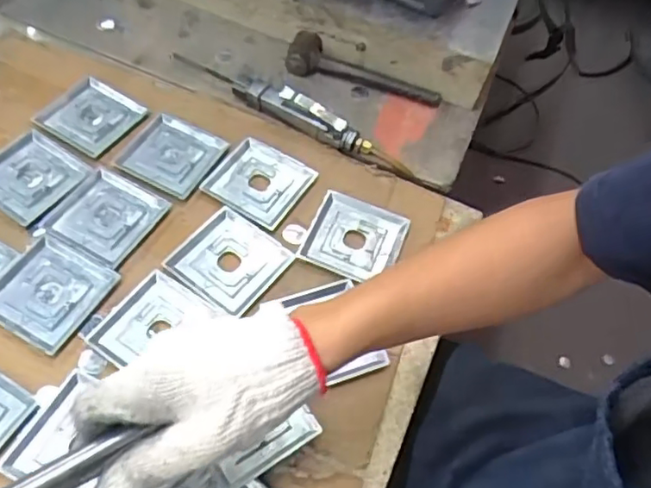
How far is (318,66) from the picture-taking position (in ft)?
2.380

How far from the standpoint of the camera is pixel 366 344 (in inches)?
14.91

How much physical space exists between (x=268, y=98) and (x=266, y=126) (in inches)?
1.21

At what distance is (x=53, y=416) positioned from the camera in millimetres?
471

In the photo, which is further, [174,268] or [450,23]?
[450,23]

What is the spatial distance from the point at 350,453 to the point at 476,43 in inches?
18.17

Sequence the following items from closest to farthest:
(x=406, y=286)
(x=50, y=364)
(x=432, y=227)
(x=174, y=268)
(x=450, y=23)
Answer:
(x=406, y=286)
(x=50, y=364)
(x=174, y=268)
(x=432, y=227)
(x=450, y=23)

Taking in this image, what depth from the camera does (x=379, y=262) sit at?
0.594m

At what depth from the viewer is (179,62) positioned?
725 mm

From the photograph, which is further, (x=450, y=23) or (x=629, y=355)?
(x=629, y=355)

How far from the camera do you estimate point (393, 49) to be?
70.4 cm

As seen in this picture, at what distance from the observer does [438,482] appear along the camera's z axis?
528mm

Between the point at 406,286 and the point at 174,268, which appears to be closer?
the point at 406,286

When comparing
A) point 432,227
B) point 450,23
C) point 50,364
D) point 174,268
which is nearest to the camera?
point 50,364

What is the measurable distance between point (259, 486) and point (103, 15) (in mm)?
641

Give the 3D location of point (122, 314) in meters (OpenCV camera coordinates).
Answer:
(-0.179, 0.062, 0.528)

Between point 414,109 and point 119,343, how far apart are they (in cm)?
42.9

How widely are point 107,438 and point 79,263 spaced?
25.4cm

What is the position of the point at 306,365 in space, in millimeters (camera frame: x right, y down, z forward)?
(-11, 70, 352)

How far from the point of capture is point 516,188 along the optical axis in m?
1.660

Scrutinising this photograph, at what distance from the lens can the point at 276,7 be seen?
73.7 centimetres

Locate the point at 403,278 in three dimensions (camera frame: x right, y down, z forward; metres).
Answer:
(0.050, 0.022, 0.393)

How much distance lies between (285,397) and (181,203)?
31.4cm
